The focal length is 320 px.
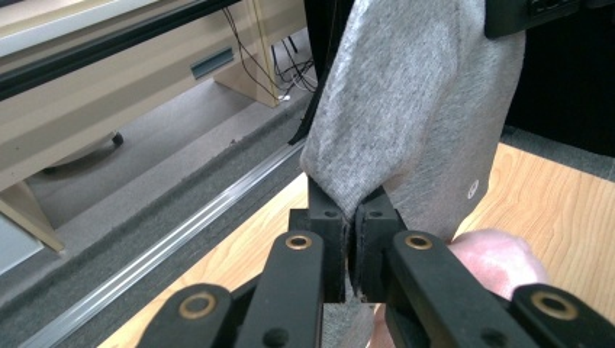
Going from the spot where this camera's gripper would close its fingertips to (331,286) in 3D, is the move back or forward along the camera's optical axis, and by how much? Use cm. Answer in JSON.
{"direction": "back", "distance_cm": 2.6}

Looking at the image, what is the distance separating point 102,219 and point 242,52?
93.0 centimetres

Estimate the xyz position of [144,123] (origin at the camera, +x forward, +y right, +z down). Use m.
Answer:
(1.714, -0.895, -0.275)

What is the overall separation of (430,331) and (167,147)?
1670 millimetres

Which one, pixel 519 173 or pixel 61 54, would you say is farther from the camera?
pixel 61 54

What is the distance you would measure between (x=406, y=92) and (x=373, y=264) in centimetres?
5.3

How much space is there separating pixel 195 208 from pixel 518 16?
1.264 metres

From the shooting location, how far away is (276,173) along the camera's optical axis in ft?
4.481

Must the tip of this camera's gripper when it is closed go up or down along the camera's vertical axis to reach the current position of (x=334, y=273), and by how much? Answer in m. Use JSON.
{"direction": "down", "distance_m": 0.020}

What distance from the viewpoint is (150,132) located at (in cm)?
165.2

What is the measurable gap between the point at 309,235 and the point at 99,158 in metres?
1.803

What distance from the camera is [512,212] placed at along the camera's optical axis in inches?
16.81

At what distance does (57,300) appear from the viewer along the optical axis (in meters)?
1.055

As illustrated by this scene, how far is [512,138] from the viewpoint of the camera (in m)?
1.293

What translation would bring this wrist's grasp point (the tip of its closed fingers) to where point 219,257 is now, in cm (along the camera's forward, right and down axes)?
(31.6, -13.0, 10.6)

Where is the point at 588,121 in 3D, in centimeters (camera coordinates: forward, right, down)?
(106.5, 95.5, -18.1)

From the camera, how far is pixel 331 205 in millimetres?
92

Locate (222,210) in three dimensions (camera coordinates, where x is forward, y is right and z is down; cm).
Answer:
(124.7, -33.8, 14.6)

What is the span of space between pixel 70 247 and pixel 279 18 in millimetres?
1317

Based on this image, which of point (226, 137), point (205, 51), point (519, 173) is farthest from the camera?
point (226, 137)

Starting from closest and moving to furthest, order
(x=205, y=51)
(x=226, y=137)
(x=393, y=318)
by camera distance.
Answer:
(x=393, y=318) → (x=205, y=51) → (x=226, y=137)

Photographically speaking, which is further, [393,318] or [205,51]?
[205,51]

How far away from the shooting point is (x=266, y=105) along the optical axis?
1.726 meters

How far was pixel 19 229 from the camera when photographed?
1053mm

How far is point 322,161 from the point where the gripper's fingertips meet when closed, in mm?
23

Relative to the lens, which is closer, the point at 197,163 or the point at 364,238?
the point at 364,238

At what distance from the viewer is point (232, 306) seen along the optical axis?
0.196ft
